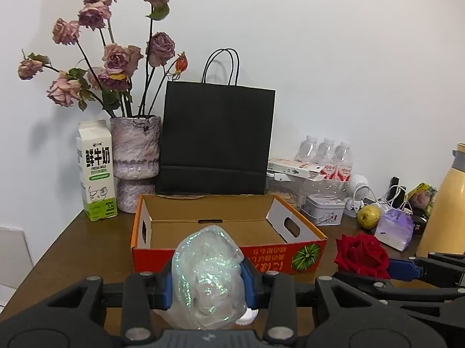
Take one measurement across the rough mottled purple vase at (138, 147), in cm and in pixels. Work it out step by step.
Actual span ≈ 11.0 cm
Edge pixels: (112, 148), (159, 147)
Apparent span = √((159 - 112)² + (148 - 147)²) = 47 px
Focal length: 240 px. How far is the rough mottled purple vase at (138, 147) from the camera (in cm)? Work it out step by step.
Depth = focal length × actual span / apparent span = 240 × 11.0 / 47 = 56.2 cm
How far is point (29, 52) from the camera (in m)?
0.496
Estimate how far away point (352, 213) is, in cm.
68.3
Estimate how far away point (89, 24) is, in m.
0.312
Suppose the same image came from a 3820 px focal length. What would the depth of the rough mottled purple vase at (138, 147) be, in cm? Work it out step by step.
Depth = focal length × actual span / apparent span = 3820 × 11.0 / 47 = 894.0 cm
